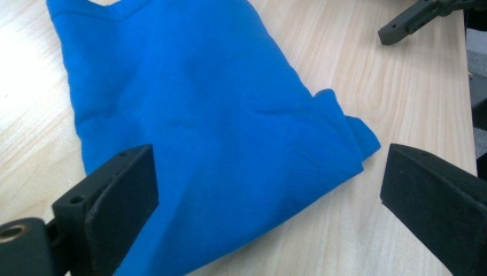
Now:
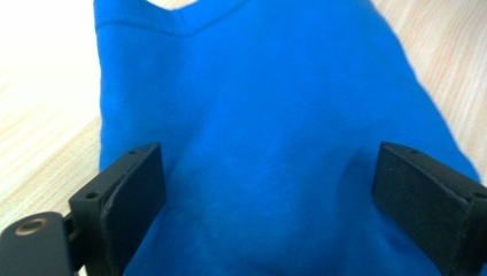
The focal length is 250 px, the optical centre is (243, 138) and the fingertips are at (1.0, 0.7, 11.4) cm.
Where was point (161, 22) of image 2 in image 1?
[99, 13]
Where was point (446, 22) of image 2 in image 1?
[290, 3]
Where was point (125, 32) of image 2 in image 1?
[75, 19]
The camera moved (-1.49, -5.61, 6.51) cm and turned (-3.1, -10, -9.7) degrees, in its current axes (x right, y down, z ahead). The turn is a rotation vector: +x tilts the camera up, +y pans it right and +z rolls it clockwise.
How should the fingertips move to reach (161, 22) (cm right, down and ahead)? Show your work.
In image 1: (99, 13)
Lens distortion: small
With the camera's turn undone = (99, 13) rotated by (3.1, 10, 9.7) degrees = (171, -13)
Parallax in y = -13 − 22 = -35 px
Pixels from centre = -13 − 138 = -151 px
Depth = (focal length × move down − pixels from centre × move ahead) / parallax = (250 × (-5.61) − (-151) × 6.51) / (-35) = (-1402.5 − (-983.01)) / (-35) = -419.49 / (-35) = 12.0 cm
Right of the camera = (x − centre x) × depth / focal length = (161 − 243) × 12.0 / 250 = -3.9 cm
Down from the camera = (y − centre y) × depth / focal length = (22 − 138) × 12.0 / 250 = -5.6 cm
Offset = (right, down, depth) − fingertips = (-3.9, -5.6, 12.0) − (1.0, 0.7, 11.4) = (-4.9, -6.3, 0.6) cm
Between the fingers? no
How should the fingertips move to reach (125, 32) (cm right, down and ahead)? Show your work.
In image 1: (75, 19)
Lens distortion: small
With the camera's turn undone = (75, 19) rotated by (3.1, 10, 9.7) degrees = (150, -8)
Parallax in y = -8 − 32 = -40 px
Pixels from centre = -8 − 138 = -146 px
Depth = (focal length × move down − pixels from centre × move ahead) / parallax = (250 × (-5.61) − (-146) × 6.51) / (-40) = (-1402.5 − (-950.46)) / (-40) = -452.04 / (-40) = 11.3 cm
Right of the camera = (x − centre x) × depth / focal length = (125 − 243) × 11.3 / 250 = -5.3 cm
Down from the camera = (y − centre y) × depth / focal length = (32 − 138) × 11.3 / 250 = -4.8 cm
Offset = (right, down, depth) − fingertips = (-5.3, -4.8, 11.3) − (1.0, 0.7, 11.4) = (-6.3, -5.5, -0.1) cm
Between the fingers? no
